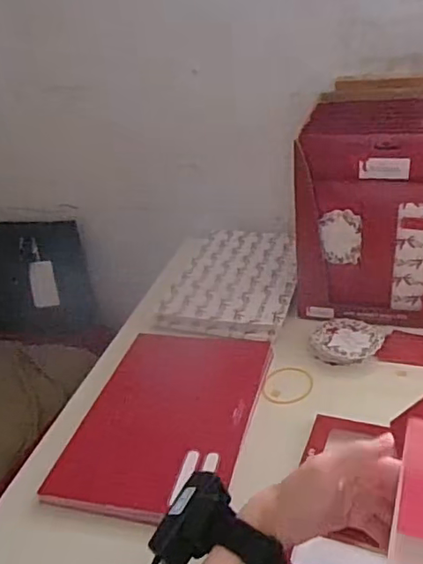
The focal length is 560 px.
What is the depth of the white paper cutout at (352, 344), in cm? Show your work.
Endpoints: (309, 339), (384, 339)
Actual size: about 9.3 cm
Size in the image = 384 - 309 = 75 px
Depth = focal length * actual size / size in the image = 560 * 9.3 / 75 = 69.4 cm
